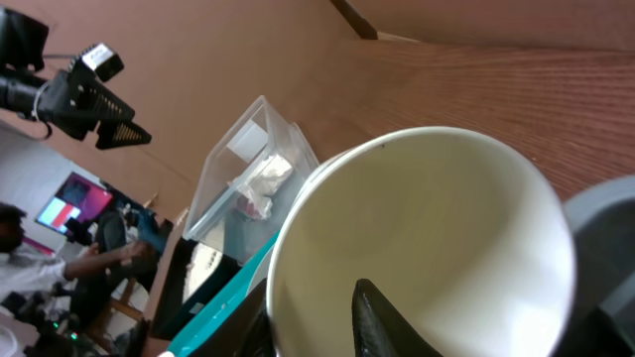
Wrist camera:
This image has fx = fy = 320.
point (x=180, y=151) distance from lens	38.2 in
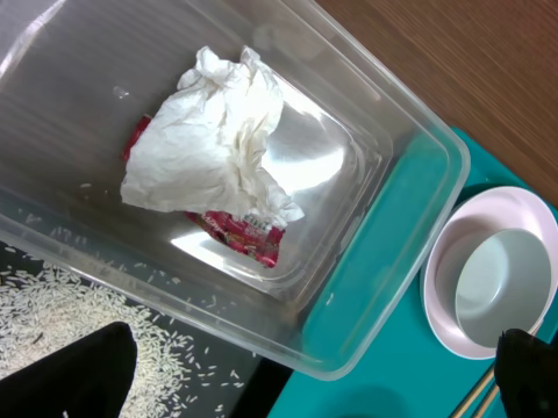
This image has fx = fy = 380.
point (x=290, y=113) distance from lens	12.3 in
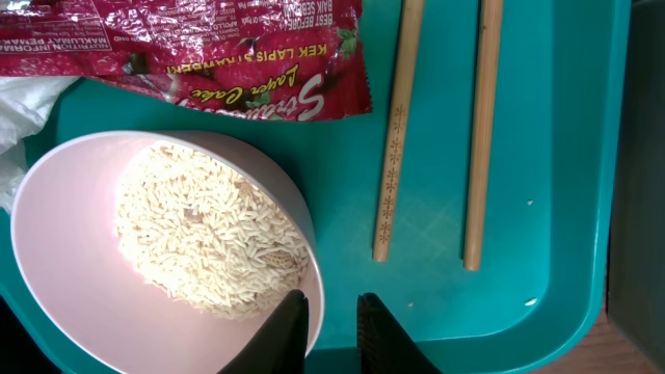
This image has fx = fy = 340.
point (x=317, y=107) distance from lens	4.5 in
